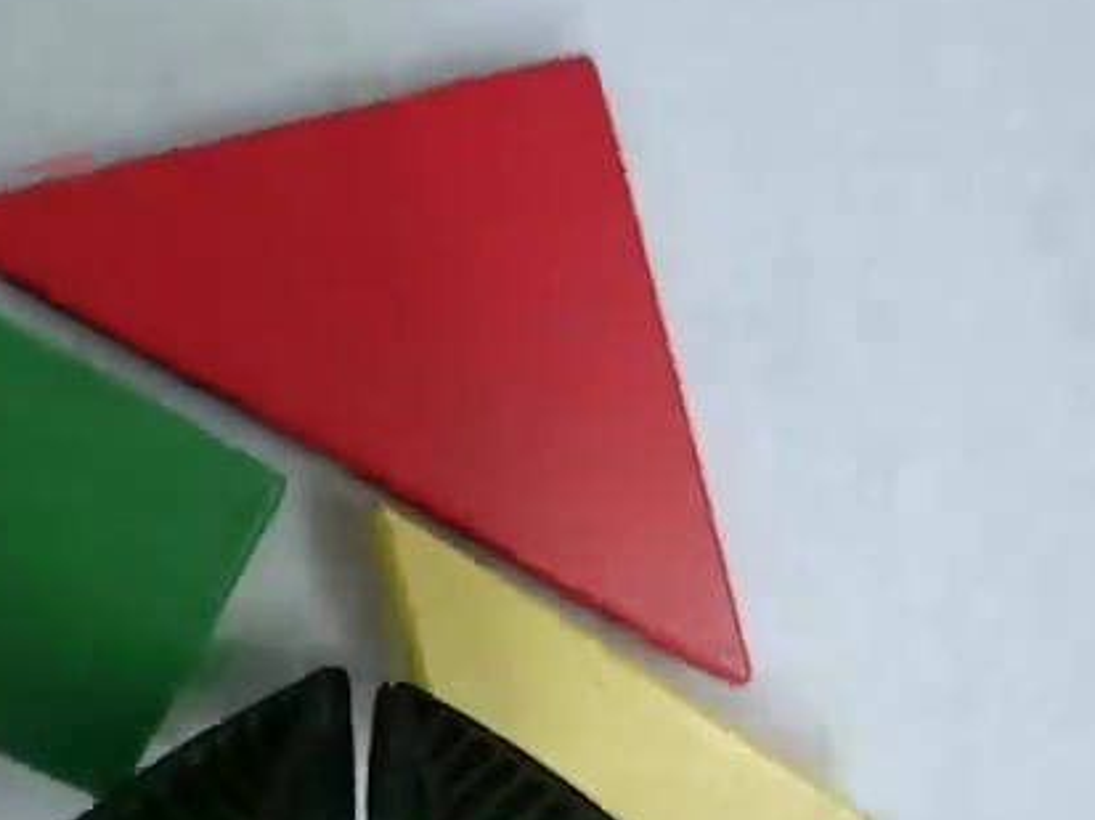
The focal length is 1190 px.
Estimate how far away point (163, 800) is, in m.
0.104
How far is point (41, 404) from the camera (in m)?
0.107
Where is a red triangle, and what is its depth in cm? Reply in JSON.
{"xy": [391, 314], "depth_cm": 11.7}
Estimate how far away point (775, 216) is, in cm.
13.5
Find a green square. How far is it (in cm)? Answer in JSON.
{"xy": [22, 526], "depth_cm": 10.8}
